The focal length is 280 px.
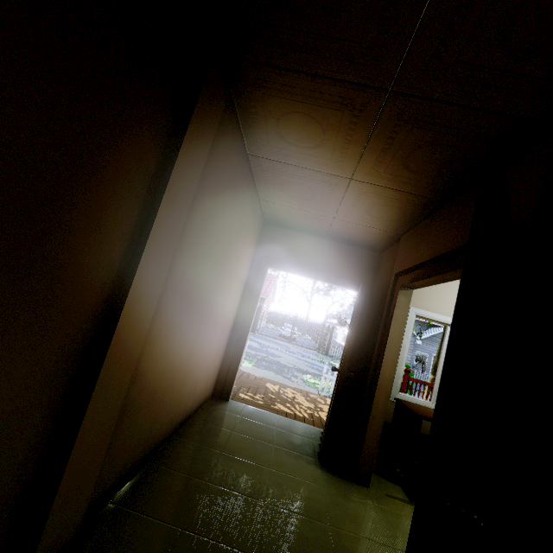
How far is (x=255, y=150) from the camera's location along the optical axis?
8.28ft

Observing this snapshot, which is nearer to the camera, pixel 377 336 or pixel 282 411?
pixel 377 336

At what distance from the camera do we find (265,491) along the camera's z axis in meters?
2.31

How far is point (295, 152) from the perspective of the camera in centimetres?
238

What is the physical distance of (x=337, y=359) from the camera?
24219 mm

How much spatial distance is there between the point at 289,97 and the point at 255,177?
1.29 m

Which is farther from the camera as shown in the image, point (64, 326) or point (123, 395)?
point (123, 395)

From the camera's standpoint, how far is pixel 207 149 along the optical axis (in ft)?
5.51

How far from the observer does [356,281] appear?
4281 mm

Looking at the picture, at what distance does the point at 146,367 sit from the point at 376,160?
88.3 inches

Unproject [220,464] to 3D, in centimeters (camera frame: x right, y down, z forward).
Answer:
(-50, 170, 250)

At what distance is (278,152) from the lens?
2.45m

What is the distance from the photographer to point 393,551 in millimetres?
2049

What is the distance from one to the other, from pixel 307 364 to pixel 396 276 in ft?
48.2

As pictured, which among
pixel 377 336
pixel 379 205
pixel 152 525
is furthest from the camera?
pixel 377 336

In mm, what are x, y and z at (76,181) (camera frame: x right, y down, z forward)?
(-667, -316, 922)

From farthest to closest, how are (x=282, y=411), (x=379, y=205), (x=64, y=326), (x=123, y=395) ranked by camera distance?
(x=282, y=411) → (x=379, y=205) → (x=123, y=395) → (x=64, y=326)

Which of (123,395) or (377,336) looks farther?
(377,336)

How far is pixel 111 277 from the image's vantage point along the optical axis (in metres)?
1.22

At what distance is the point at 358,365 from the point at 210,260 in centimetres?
267

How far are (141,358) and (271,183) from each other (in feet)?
7.24

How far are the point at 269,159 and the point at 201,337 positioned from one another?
1.86 meters

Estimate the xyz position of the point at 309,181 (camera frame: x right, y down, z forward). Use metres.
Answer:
(0.34, -0.96, 2.80)
